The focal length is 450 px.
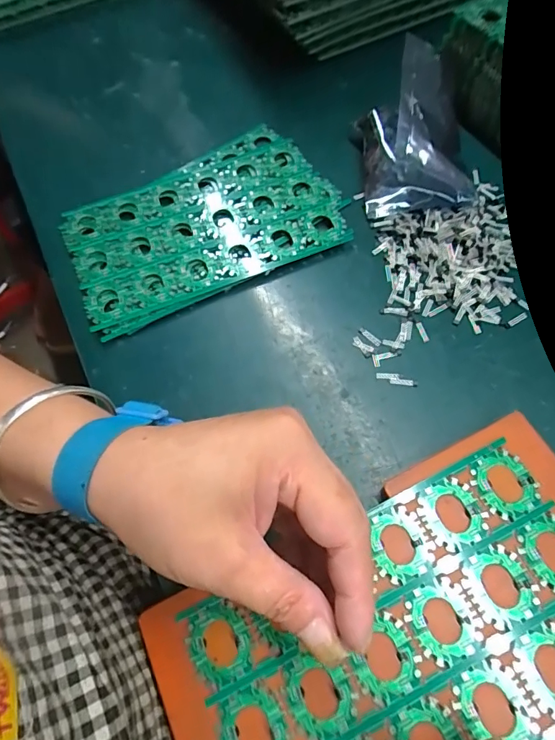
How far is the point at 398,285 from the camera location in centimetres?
32.8

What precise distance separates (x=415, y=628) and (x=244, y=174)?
13.50 inches

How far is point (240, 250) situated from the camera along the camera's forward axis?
0.35 metres

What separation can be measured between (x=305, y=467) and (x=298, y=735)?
0.453 feet

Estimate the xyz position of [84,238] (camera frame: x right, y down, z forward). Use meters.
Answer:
(-0.153, -0.104, 0.355)

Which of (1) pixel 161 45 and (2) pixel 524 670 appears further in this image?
(1) pixel 161 45

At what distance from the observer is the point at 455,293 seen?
31.7cm

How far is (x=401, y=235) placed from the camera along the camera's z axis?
0.34 metres

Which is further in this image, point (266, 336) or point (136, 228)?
point (136, 228)

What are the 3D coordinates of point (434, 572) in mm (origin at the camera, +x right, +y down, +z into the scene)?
(80, 103, 229)

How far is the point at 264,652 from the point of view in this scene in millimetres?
219

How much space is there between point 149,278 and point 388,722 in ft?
0.99

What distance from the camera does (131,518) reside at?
6.46 inches

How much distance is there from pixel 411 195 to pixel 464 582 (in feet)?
0.91

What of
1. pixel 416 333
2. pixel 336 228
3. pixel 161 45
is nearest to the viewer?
pixel 416 333

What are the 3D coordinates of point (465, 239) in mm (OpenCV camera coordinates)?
(138, -96, 330)

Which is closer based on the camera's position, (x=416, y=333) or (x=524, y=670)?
(x=524, y=670)

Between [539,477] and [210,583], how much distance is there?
0.19m

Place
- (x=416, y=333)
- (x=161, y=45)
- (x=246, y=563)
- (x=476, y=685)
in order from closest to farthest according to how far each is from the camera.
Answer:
1. (x=246, y=563)
2. (x=476, y=685)
3. (x=416, y=333)
4. (x=161, y=45)

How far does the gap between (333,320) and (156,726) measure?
25.9 centimetres

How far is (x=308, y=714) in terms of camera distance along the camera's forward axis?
208mm

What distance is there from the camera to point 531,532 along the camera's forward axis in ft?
0.77

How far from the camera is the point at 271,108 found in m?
0.45
